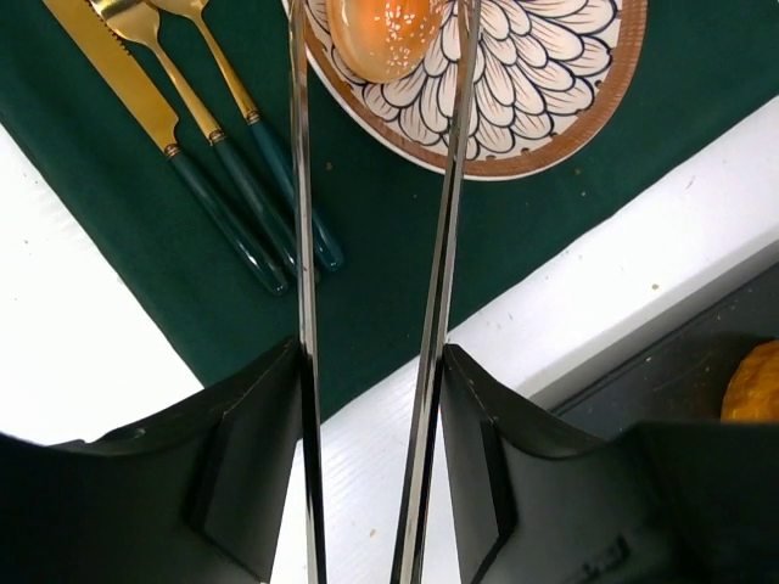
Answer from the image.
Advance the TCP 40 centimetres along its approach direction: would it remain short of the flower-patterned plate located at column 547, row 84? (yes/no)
no
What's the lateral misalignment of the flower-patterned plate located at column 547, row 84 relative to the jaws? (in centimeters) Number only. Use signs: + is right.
9.5
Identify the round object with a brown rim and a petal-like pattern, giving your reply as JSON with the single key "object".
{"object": "plate"}
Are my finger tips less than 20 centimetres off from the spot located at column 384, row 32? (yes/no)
yes
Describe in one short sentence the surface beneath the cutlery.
The cutlery lies on a dark green cloth or mat on a white surface.
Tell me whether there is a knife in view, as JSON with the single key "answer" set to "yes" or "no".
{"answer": "yes"}
